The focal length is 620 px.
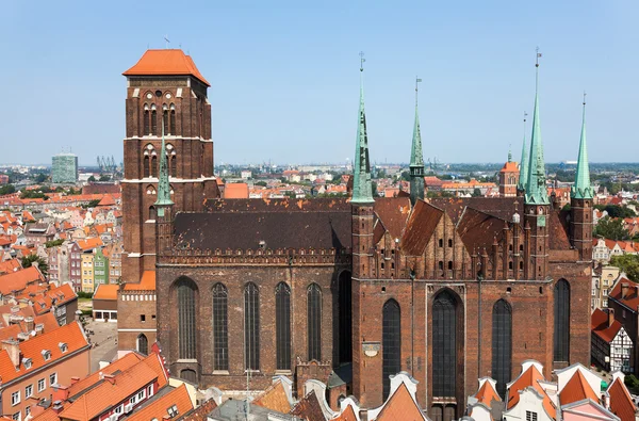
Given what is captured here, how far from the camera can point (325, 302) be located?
6159 cm

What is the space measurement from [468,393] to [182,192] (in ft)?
120

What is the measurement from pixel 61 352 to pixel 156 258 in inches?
531

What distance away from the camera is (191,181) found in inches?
2746

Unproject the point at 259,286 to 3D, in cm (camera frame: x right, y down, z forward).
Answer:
(-599, 752, 6216)

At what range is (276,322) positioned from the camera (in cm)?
6250

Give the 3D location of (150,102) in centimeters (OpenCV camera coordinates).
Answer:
(-1878, -1197, 6950)

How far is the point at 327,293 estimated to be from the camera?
61.4 metres

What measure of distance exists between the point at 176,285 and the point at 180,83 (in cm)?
2239

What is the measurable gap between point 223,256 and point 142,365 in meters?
13.6

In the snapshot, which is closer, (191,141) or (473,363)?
(473,363)

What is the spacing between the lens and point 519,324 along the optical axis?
175 feet

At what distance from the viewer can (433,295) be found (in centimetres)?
5403

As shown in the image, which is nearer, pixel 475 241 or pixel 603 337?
pixel 475 241

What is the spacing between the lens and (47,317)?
2948 inches

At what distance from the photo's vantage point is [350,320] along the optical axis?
61719 millimetres

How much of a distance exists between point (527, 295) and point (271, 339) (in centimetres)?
2511

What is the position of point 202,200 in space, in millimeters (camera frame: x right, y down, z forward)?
(-13382, -1100, 71688)

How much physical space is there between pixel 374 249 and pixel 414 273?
13.2ft

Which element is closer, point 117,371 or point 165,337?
point 117,371

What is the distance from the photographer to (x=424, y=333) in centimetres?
5416
